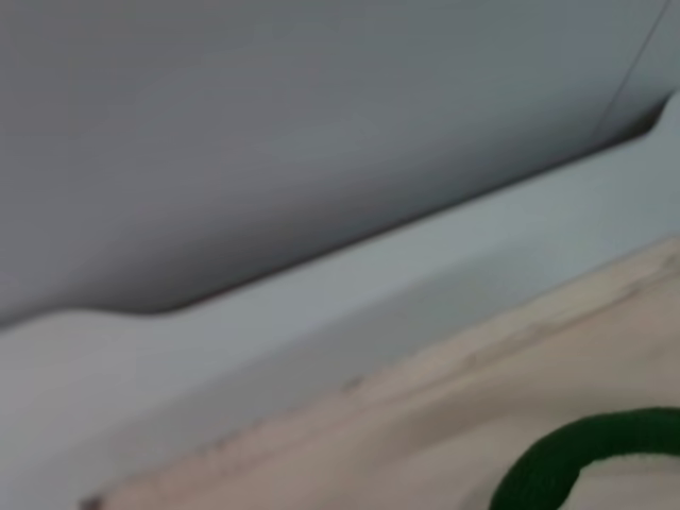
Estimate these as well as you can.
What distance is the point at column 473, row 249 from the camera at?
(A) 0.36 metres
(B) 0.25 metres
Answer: A
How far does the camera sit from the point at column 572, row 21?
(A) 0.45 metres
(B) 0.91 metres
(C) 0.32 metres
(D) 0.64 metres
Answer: C
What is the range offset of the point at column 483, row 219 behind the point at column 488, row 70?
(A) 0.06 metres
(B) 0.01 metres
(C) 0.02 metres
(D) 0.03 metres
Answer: A
